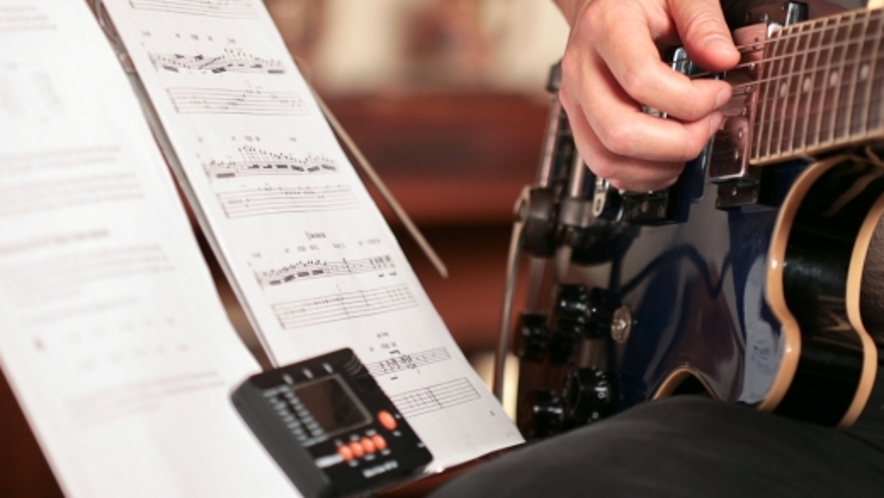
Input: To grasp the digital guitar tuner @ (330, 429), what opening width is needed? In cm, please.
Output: 8.1
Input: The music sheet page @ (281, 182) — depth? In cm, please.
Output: 85.0
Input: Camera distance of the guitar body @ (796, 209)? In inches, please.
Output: 32.2
